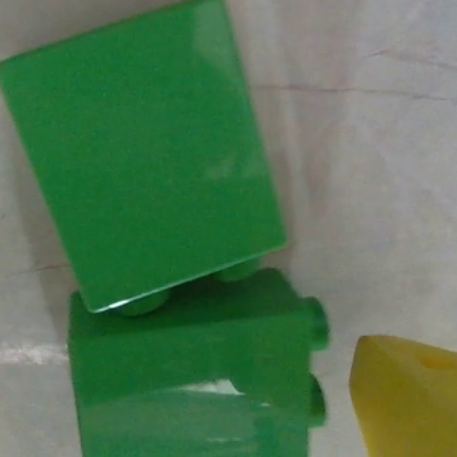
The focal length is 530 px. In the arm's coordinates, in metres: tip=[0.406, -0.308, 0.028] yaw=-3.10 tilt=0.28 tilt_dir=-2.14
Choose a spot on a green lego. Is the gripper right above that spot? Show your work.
Green lego: at (198, 391)
Spot straight below the gripper: (154, 365)
Error right in the picture ≈ 0.006 m
Error up in the picture ≈ 0.002 m
Picture right, in the arm's axes = (cos(yaw), sin(yaw)) = (cos(-3.10), sin(-3.10)) = (-0.999, -0.042)
Picture up, in the arm's axes = (-sin(yaw), cos(yaw)) = (0.042, -0.999)
Move = error right × picture right + error up × picture up = 0.006 × (-0.999, -0.042) + 0.002 × (0.042, -0.999) = (-0.006, -0.002) m
Target = tip + move = (0.406, -0.308) + (-0.006, -0.002) = (0.400, -0.310) m
Distance to move = √((-0.006)² + (-0.002)²) = 0.006 m
Lined up (within 0.02 m)? 0.006 < 0.02, so yes
